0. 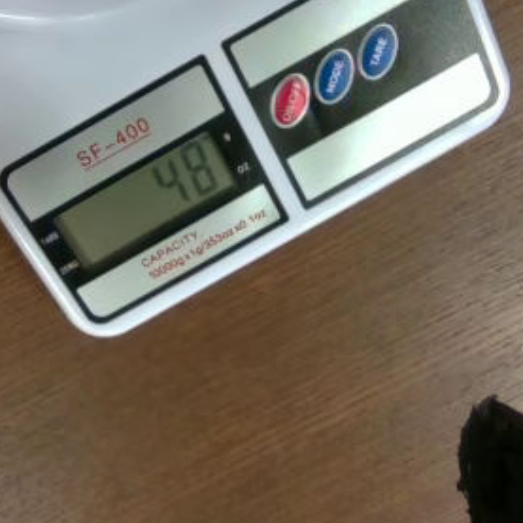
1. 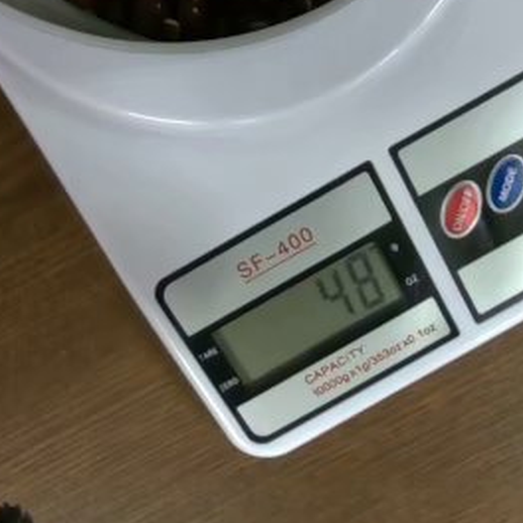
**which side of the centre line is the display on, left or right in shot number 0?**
left

